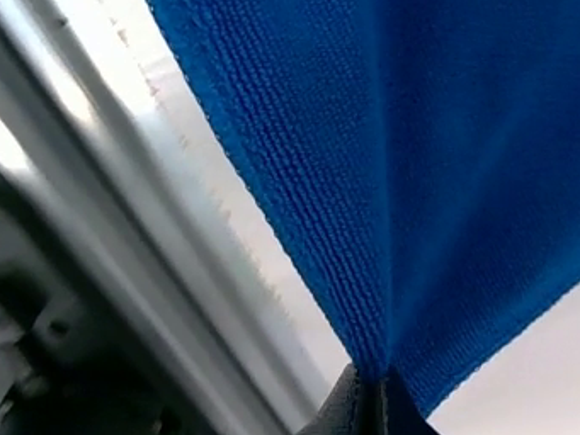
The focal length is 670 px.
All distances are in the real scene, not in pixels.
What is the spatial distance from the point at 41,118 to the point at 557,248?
14.8cm

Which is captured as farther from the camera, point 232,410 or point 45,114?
point 232,410

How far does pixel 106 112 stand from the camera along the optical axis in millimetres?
197

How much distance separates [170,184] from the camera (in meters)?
0.209

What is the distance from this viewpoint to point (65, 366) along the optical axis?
242 mm

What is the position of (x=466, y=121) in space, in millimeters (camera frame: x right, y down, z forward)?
(45, -25, 167)

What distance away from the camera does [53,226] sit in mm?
217

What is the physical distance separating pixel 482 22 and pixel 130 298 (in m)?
0.141

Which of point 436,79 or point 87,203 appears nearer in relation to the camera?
point 436,79

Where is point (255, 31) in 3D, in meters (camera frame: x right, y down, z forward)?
(-0.006, -0.037, 0.138)

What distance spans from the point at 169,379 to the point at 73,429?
3.7 centimetres

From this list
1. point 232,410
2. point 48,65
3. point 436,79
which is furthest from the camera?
point 232,410

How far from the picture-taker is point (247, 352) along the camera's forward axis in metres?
0.247

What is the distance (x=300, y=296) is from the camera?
0.229 m

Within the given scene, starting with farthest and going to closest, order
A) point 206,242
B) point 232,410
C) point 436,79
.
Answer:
1. point 232,410
2. point 206,242
3. point 436,79

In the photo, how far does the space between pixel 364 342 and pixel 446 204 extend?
0.147 ft

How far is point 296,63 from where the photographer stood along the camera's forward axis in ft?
0.466

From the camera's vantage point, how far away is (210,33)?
137mm

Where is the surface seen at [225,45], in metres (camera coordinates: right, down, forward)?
(-0.012, -0.034, 0.138)

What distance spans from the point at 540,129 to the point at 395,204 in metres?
0.046

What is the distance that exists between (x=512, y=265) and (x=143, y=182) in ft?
0.366

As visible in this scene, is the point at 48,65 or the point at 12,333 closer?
the point at 48,65

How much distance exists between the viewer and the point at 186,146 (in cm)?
20.1
